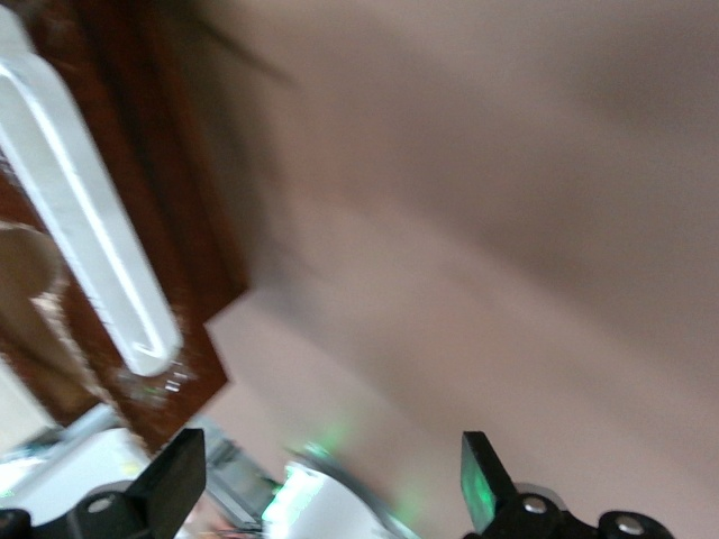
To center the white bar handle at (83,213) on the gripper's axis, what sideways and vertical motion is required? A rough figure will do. Left: 0.15 metres, up: 0.07 metres.
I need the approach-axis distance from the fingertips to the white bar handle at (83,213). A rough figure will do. 0.10 metres.
